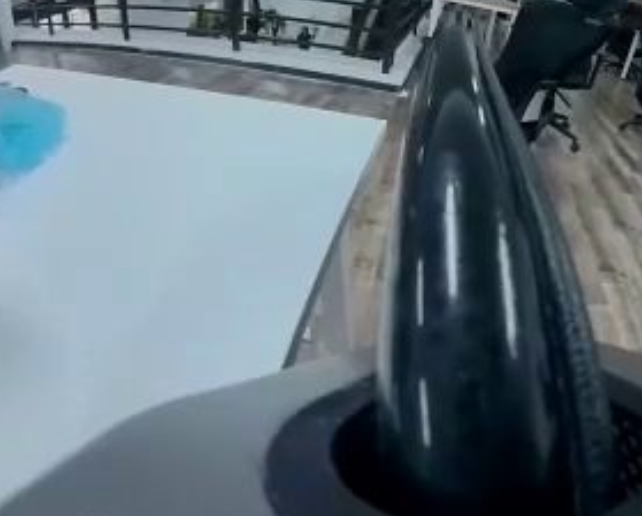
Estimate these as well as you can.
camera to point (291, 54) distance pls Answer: approx. 2911 millimetres
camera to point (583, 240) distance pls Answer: approx. 1303 millimetres
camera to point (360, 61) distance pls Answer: approx. 2790 millimetres
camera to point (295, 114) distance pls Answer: approx. 528 millimetres
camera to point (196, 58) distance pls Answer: approx. 2936 millimetres
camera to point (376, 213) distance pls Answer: approx. 1545 millimetres
